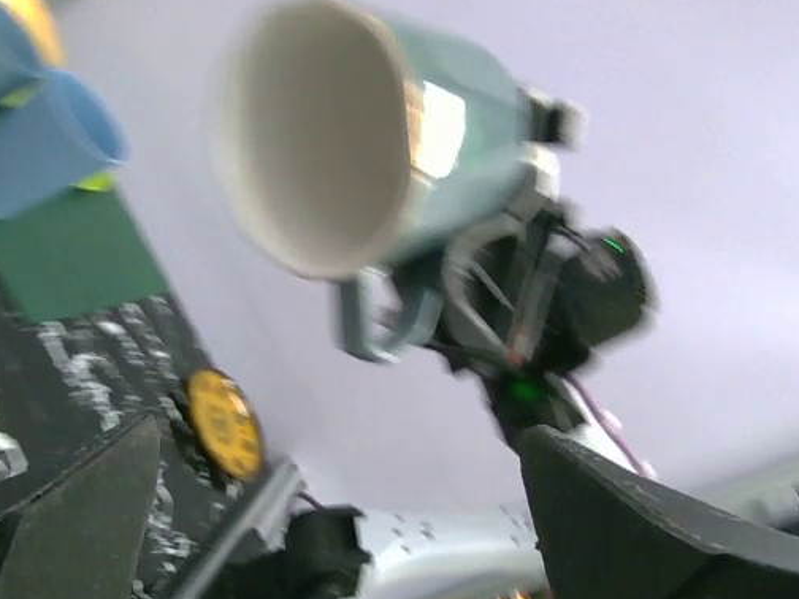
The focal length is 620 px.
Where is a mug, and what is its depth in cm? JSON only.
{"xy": [376, 135], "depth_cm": 19.2}
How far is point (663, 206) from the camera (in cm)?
76.4
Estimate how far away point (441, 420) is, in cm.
86.7
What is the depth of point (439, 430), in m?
0.870
